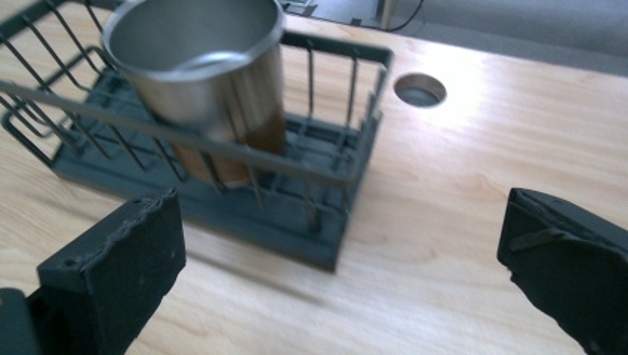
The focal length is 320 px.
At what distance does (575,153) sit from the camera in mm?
262

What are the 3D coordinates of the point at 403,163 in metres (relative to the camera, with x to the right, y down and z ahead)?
(0.072, -0.011, 0.258)

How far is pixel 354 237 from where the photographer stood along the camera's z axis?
0.729 feet

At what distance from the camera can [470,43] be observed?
1.409 m

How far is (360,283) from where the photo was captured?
204 millimetres

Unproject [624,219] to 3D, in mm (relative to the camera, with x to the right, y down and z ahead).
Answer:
(220, 30, 227)

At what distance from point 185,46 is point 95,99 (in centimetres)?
11.8

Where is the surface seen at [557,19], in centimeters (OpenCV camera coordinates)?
(113.2, -73.0, 148.2)

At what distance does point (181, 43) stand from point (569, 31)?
1.844 m

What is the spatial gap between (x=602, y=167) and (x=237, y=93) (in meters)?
0.288

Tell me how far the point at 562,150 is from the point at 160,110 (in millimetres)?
299

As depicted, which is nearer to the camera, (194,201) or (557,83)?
(194,201)

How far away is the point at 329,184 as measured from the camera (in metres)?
0.130

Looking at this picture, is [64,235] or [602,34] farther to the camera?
[602,34]

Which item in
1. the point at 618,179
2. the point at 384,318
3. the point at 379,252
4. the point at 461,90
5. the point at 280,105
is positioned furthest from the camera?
the point at 461,90

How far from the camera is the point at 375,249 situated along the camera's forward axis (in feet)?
0.712

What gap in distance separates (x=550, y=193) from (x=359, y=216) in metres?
0.147

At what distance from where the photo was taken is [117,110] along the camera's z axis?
24.1 centimetres

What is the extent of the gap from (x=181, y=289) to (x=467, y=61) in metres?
0.336

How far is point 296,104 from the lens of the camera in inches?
11.71

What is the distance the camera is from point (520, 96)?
30.1cm

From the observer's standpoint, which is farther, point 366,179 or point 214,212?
point 366,179

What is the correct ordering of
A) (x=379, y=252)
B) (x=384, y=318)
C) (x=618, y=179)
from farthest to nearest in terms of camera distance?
(x=618, y=179)
(x=379, y=252)
(x=384, y=318)
